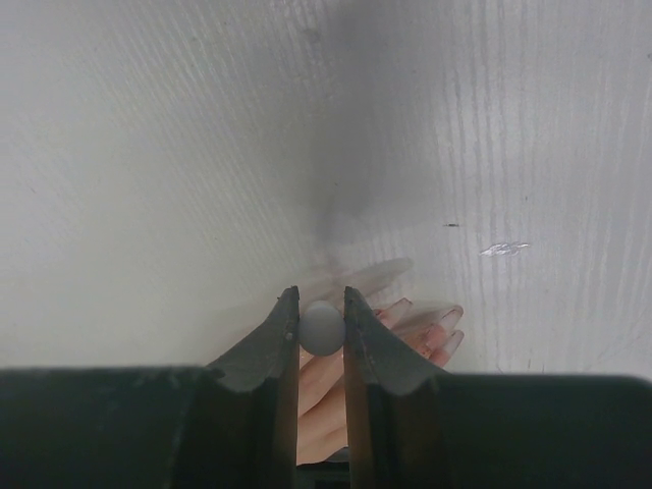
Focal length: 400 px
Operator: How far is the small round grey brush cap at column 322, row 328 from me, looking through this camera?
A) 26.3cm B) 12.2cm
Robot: B
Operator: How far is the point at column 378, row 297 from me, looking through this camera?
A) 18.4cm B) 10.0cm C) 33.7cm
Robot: A
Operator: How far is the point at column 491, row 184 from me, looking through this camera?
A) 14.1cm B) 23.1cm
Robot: A
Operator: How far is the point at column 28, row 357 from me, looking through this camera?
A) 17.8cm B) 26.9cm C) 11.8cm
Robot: B
